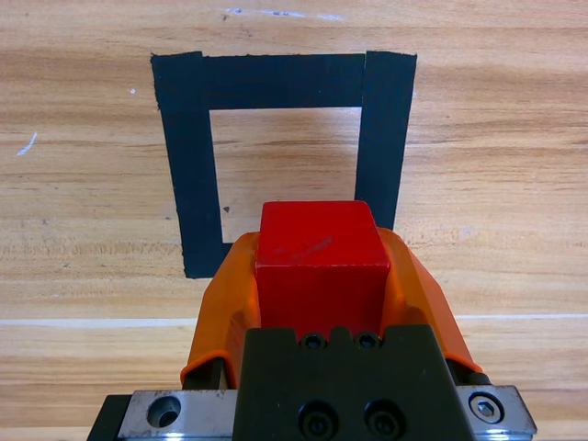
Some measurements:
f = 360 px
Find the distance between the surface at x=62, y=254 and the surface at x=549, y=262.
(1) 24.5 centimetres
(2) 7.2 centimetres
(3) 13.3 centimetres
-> 1
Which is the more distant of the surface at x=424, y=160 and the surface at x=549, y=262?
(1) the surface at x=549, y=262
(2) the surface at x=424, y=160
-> 1
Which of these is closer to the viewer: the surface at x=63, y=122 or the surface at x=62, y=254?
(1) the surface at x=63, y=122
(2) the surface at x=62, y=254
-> 1
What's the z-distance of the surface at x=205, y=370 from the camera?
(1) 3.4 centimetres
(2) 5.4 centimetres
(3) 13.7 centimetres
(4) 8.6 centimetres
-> 4
